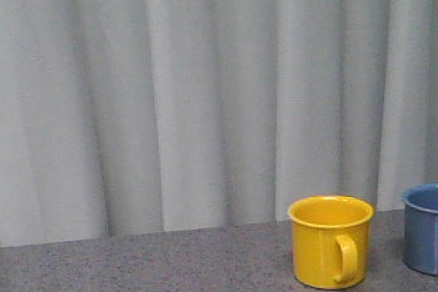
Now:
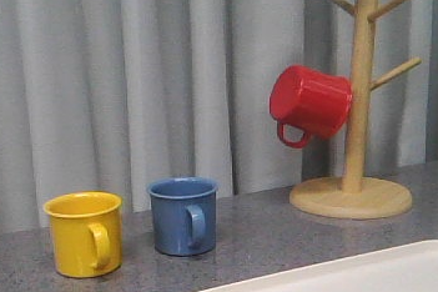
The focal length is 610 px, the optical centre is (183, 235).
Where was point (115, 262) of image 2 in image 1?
[359, 276]
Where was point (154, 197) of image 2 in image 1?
[409, 208]
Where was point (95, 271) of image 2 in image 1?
[337, 284]
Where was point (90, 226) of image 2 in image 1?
[337, 238]
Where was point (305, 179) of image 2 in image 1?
out of view
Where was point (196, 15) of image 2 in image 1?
out of view
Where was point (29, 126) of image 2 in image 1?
[276, 118]
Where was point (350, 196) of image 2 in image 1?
out of view
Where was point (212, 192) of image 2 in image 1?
out of view
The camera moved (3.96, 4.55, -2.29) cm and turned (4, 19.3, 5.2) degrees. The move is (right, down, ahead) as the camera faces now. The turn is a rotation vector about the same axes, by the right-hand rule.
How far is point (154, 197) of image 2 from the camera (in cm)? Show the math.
Same point in image 1: (409, 208)
Lens distortion: small
Corrected for the turn = (409, 208) rotated by (-4, -19.3, -5.2) degrees = (193, 241)
Parallax in y = 241 - 197 = 44 px
Pixels from centre = 241 - 235 = 6 px
Depth = (focal length · move down - pixels from centre · move ahead) / parallax = (610 · 4.55 - 6 · (-2.29)) / 44 = (2775.5 - (-13.74)) / 44 = 2789.24 / 44 = 63.4 cm
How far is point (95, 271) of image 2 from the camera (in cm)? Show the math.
Same point in image 1: (337, 284)
Lens distortion: small
Corrected for the turn = (337, 284) rotated by (-4, -19.3, -5.2) degrees = (134, 321)
Parallax in y = 321 - 271 = 50 px
Pixels from centre = 321 - 235 = 86 px
Depth = (focal length · move down - pixels from centre · move ahead) / parallax = (610 · 4.55 - 86 · (-2.29)) / 50 = (2775.5 - (-196.94)) / 50 = 2972.44 / 50 = 59.4 cm
